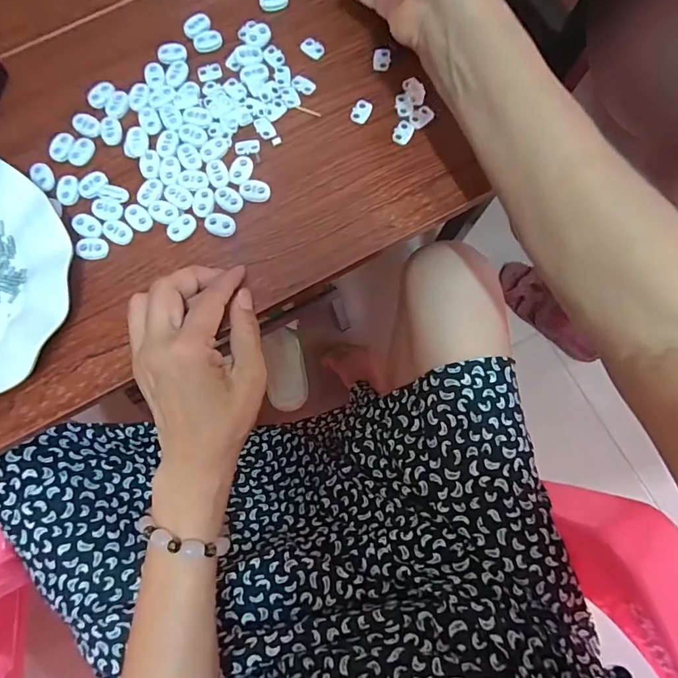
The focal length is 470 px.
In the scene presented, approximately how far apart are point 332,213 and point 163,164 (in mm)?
132

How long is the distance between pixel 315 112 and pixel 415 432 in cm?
28.5

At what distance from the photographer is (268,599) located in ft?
1.315

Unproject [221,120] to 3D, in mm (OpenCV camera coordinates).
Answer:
(-91, -167, 358)

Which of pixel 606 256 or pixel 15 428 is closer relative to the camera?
pixel 606 256

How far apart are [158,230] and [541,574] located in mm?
407

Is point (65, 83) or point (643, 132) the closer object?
point (65, 83)

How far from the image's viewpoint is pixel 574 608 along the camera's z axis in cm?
40.2

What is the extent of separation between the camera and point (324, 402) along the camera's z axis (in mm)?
876

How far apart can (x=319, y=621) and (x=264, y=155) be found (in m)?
0.368

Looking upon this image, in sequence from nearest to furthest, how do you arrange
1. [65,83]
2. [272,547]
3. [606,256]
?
[606,256] < [65,83] < [272,547]

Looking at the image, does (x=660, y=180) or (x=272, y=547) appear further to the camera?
(x=660, y=180)

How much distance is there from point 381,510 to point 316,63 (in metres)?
0.396

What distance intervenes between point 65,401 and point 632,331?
36.3 centimetres

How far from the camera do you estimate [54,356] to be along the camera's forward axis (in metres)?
0.317

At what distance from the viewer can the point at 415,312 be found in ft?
1.492

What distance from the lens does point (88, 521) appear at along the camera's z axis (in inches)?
15.91

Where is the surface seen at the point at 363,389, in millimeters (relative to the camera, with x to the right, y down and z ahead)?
(28, 60, 558)

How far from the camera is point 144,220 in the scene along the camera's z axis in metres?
0.337

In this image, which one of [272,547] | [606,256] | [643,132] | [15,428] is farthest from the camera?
[643,132]

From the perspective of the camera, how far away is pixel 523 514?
399mm

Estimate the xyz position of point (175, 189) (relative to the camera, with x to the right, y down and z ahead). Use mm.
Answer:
(-122, -111, 343)

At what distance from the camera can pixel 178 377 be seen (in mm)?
270
